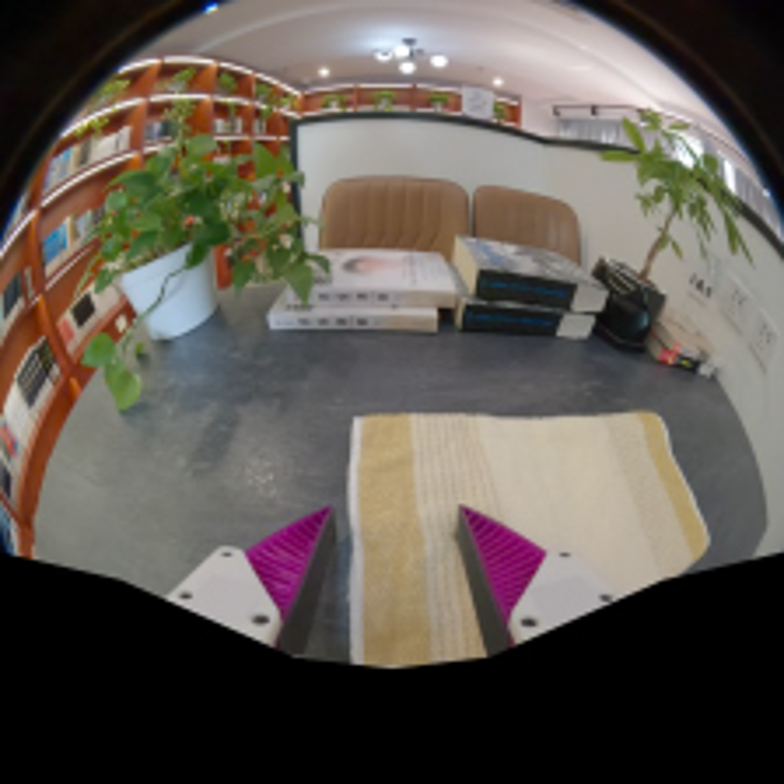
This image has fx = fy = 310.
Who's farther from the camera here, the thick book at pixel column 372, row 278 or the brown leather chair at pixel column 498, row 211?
The brown leather chair
